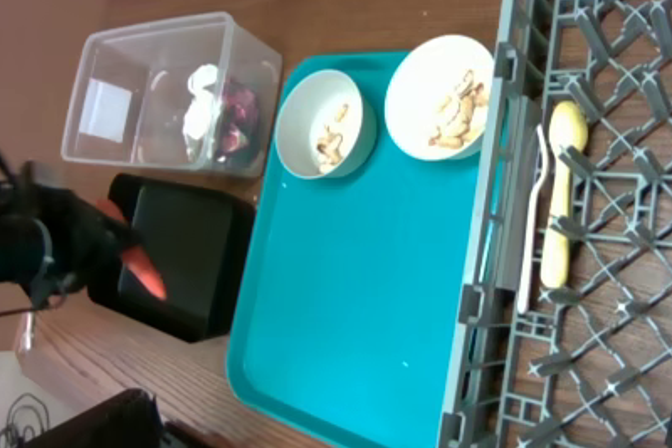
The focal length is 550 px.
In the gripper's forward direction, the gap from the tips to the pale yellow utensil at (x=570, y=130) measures 14.4 in.
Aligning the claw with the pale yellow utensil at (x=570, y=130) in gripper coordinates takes 4.9 in to the right and 1.8 in down.
